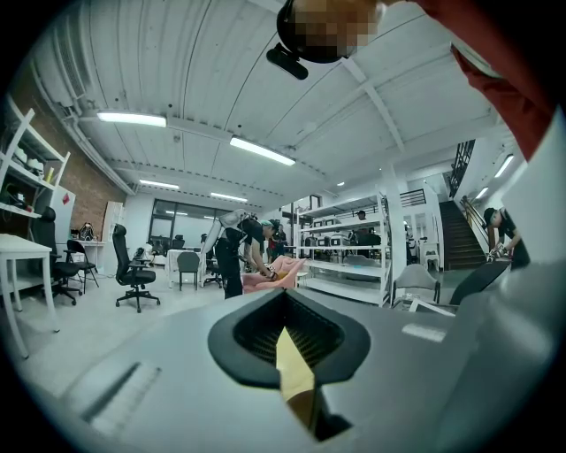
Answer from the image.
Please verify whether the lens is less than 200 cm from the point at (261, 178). nope
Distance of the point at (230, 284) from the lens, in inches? Maybe 47.7 in.
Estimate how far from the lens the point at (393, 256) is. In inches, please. The depth is 71.1 in.
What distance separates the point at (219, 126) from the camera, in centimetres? I'd estimate 173.8 cm.
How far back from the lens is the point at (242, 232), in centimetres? Its depth is about 134.9 cm.
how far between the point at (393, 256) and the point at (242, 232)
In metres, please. My estimate is 2.338 m.
